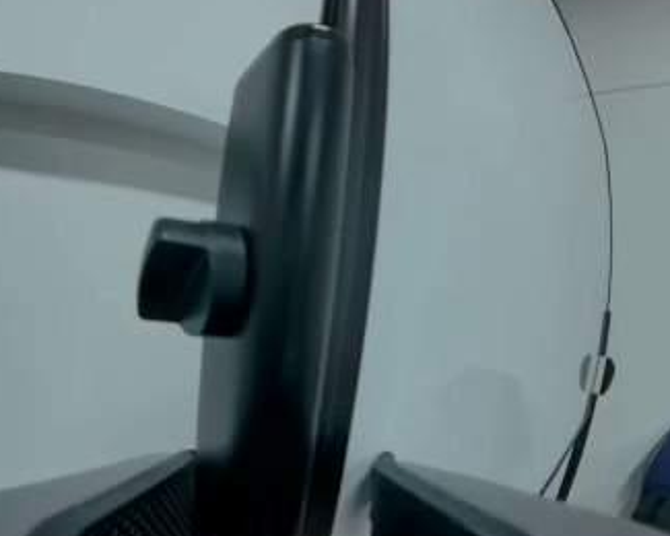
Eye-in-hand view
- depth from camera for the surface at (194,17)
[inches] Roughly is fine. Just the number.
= 24
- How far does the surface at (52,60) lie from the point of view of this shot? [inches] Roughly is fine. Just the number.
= 16
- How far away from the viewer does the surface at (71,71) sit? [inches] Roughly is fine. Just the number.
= 17
